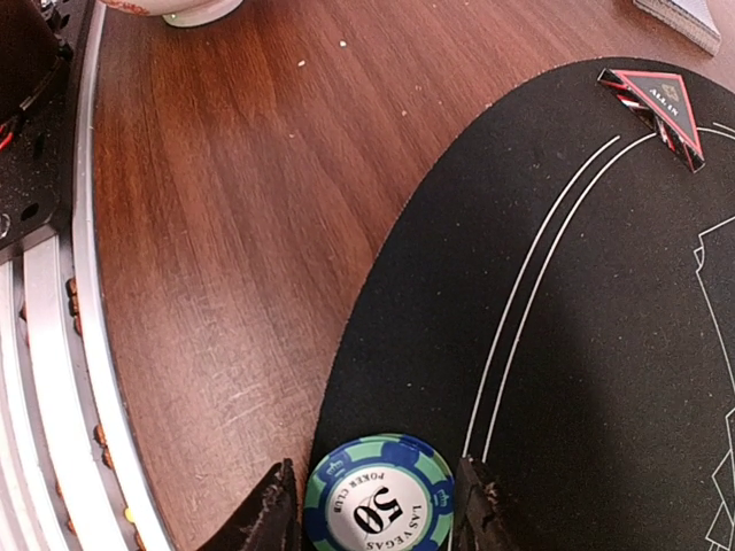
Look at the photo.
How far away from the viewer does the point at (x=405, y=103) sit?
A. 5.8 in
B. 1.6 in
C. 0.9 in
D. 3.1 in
A.
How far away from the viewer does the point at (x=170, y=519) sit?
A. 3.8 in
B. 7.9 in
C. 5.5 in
A.
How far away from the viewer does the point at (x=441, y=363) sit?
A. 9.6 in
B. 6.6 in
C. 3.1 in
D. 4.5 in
D.
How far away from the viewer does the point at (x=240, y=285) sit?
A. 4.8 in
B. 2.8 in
A.
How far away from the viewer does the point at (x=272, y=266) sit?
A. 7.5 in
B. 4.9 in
B.
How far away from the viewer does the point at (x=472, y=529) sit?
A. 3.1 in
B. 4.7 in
A.
